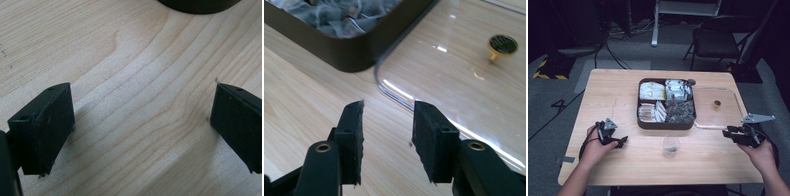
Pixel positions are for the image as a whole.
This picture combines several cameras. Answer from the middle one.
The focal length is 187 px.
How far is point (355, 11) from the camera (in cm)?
22.6
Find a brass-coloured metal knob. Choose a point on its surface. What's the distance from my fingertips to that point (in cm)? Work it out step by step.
Where the fingertips would meet: pixel (387, 113), depth ≈ 11.2 cm
Brass-coloured metal knob: pixel (502, 45), depth ≈ 23.0 cm
Forward = object depth - fingertip depth = 23.0 - 11.2 = 11.8 cm
Right of the fingertips ≈ 15.3 cm
Down from the fingertips ≈ -7.7 cm
Straight-line distance = sqrt(forward^2 + right^2 + down^2) = sqrt(11.8^2 + 15.3^2 + (-7.7)^2) = 20.8 cm
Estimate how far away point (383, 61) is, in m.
0.262
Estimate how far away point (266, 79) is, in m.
0.260
